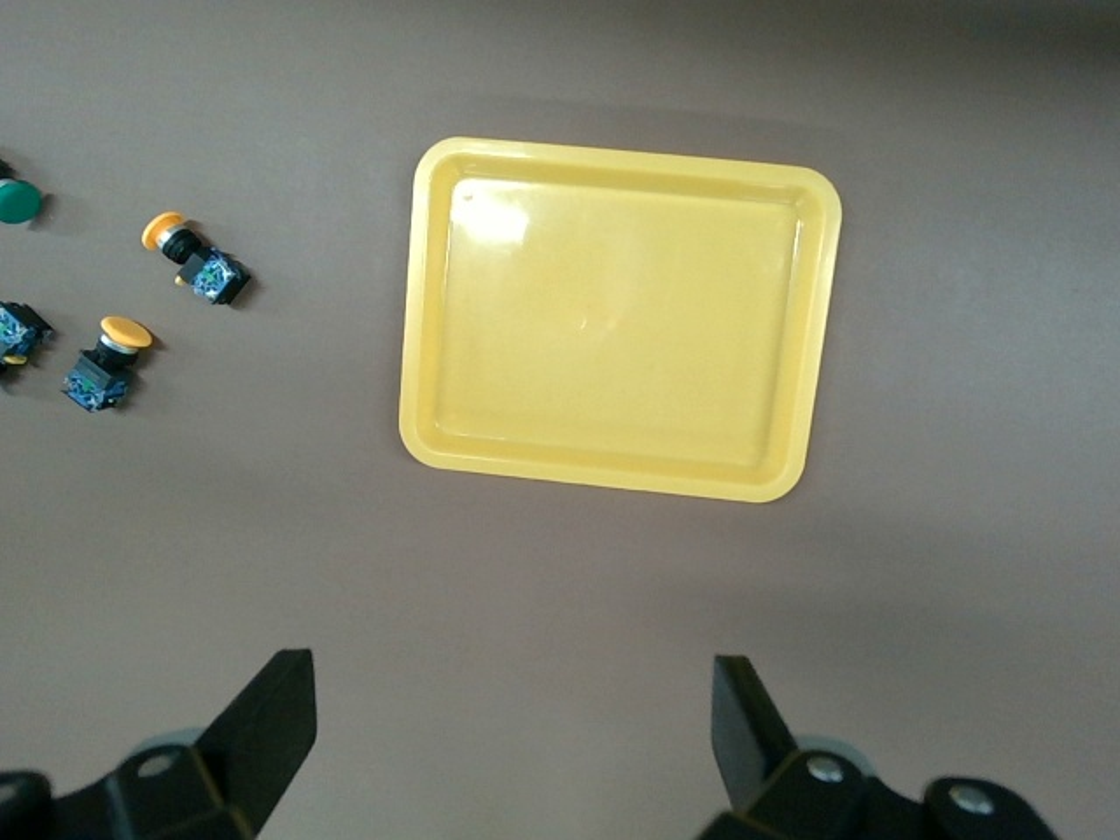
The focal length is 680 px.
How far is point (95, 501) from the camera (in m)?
0.617
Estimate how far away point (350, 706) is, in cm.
63.0
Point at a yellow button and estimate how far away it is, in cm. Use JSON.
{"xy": [123, 331], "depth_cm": 56.6}
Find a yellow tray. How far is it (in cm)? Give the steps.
Position in the image: (616, 314)
Edge pixels: (408, 297), (821, 339)
Apparent span = √((821 - 408)² + (339 - 297)²) = 415 px
True span ≈ 33.4 cm
Distance = focal length × true span / apparent span = 680 × 33.4 / 415 = 54.7 cm
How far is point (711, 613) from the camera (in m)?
0.596
